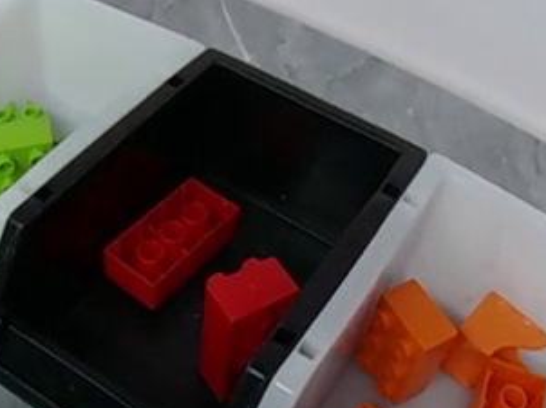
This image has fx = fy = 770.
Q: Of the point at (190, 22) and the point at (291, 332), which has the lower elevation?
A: point at (190, 22)
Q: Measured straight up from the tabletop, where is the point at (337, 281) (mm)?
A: 79
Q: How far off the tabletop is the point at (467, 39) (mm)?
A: 26
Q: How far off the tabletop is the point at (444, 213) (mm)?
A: 60
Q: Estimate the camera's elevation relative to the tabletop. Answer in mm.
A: 300
